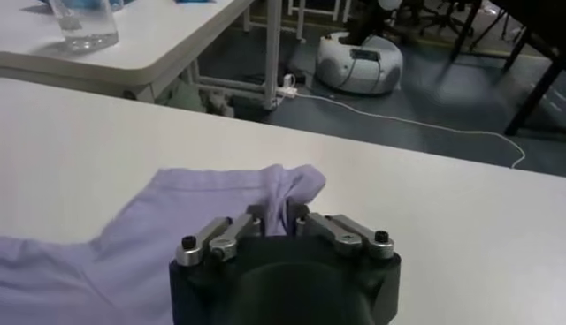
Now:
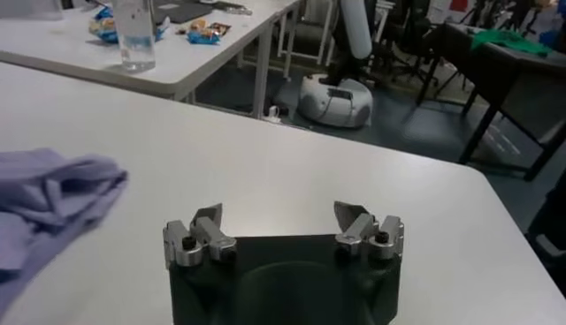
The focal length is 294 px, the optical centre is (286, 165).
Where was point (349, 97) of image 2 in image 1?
[376, 58]
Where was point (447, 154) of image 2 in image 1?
[490, 119]
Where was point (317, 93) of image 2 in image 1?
[338, 55]
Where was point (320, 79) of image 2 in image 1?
[340, 39]
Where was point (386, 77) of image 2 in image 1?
[411, 30]
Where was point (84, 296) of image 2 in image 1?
out of view
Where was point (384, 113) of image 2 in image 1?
[413, 73]
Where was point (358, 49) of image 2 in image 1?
[386, 1]
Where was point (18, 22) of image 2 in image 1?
out of view
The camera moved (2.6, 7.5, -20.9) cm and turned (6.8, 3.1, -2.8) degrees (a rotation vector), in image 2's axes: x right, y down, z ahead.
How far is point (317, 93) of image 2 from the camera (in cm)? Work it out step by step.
In image 1: (338, 55)
Lens distortion: small
Corrected for the turn = (338, 55) rotated by (-6.8, -3.1, 2.8) degrees = (324, 96)
Shift in x = 324 − 317 = 7 px, too small to triangulate
Depth ≈ 216.1 cm
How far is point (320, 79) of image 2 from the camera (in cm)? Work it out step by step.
In image 1: (340, 39)
Lens distortion: small
Corrected for the turn = (340, 39) rotated by (-6.8, -3.1, 2.8) degrees = (327, 82)
Shift in x = 327 − 320 = 7 px, too small to triangulate
Depth ≈ 232.2 cm
